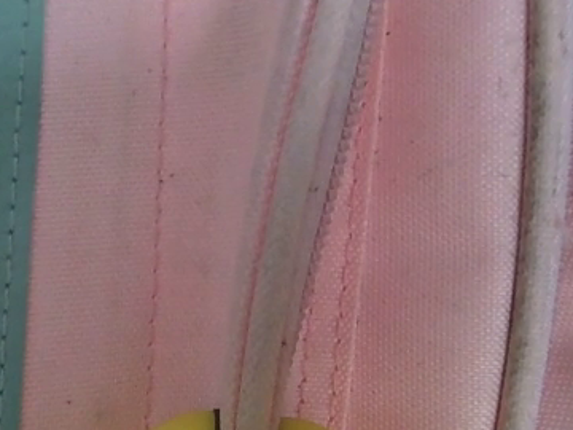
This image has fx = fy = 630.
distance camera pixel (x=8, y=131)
Its depth is about 99 millimeters.
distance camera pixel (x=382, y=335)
Its depth is about 108 millimeters.
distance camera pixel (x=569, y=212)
Its depth is about 113 millimeters.
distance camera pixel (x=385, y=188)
Its depth is about 109 millimeters.
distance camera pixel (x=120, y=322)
Its depth is about 105 millimeters.
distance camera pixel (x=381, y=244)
Its depth is about 109 millimeters.
